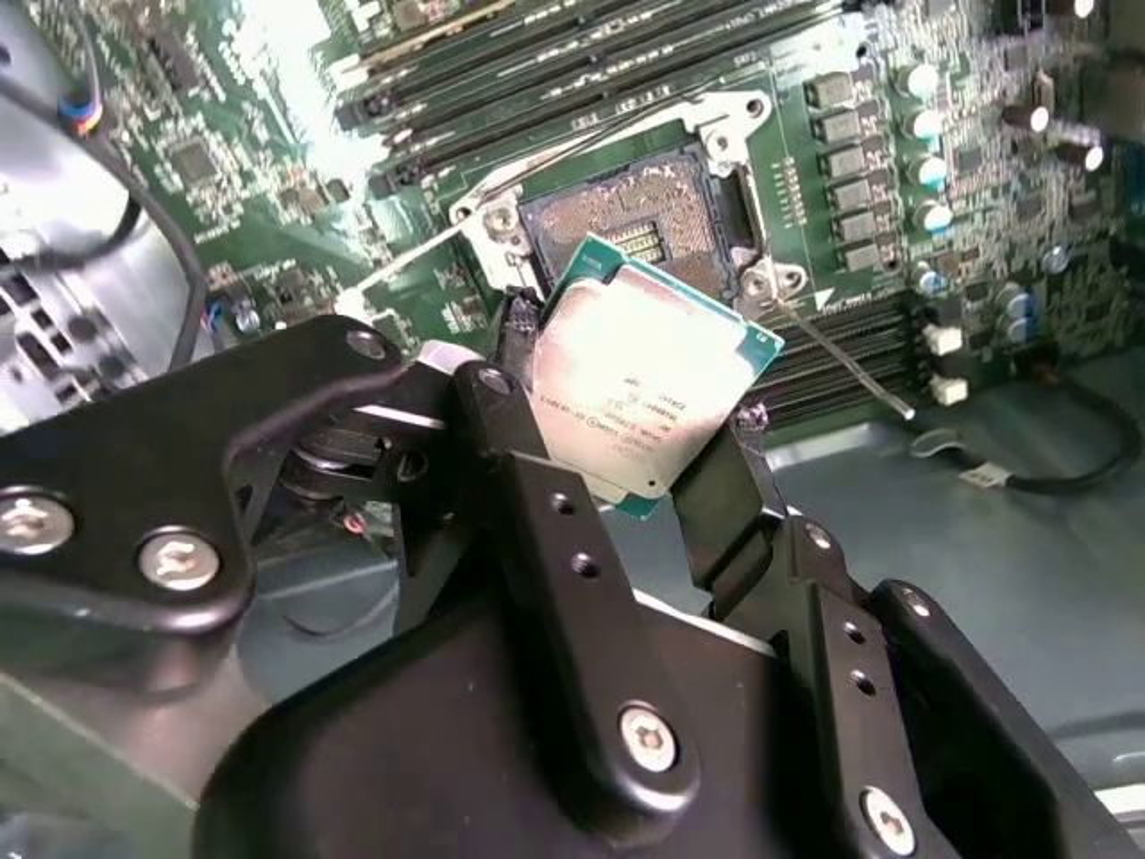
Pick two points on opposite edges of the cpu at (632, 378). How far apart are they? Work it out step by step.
Physical size: about 4.4 cm
Edges: (540, 327), (718, 427)
Size in the image = sqrt((718 - 540)^2 + (427 - 327)^2) = 204 px
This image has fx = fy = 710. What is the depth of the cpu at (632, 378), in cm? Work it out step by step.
Depth = focal length * physical size / size in the image = 710 * 4.4 / 204 = 15.3 cm
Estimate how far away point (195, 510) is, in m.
0.067
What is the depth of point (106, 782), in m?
0.056
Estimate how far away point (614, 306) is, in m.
0.140
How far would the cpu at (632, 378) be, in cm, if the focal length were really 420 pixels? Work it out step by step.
Depth = focal length * physical size / size in the image = 420 * 4.4 / 204 = 9.1 cm
